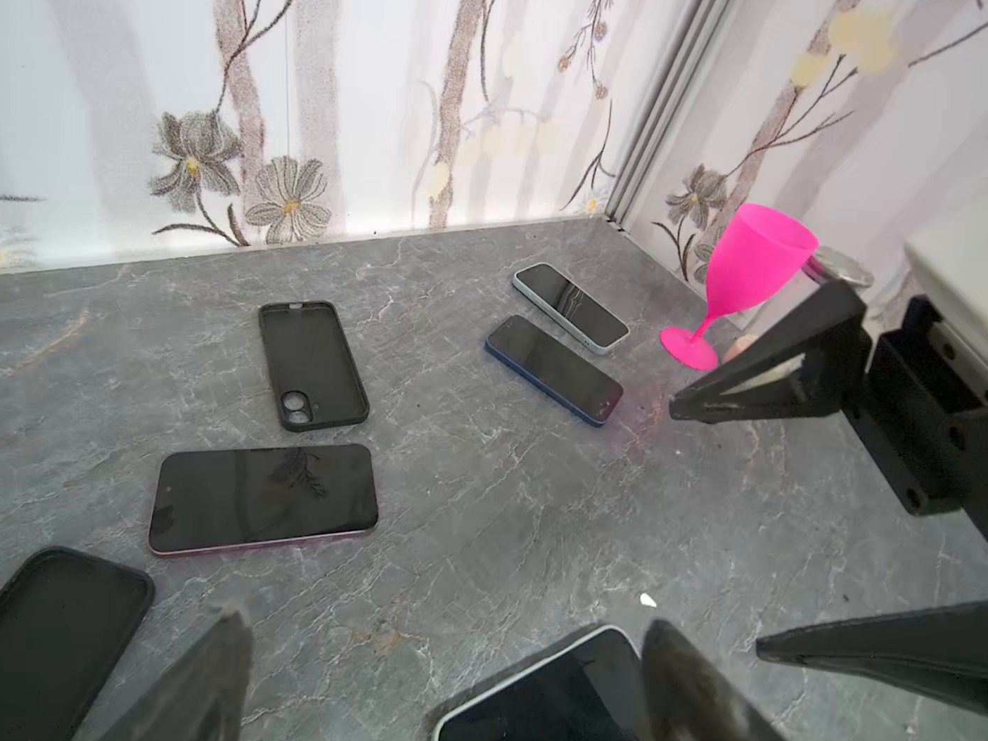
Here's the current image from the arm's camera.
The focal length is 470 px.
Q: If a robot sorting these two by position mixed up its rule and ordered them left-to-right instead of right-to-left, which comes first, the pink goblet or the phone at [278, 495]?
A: the phone
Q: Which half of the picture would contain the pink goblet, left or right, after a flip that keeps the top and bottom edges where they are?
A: left
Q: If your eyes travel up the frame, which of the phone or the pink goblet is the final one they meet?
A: the pink goblet
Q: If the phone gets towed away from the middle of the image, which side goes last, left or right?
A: right
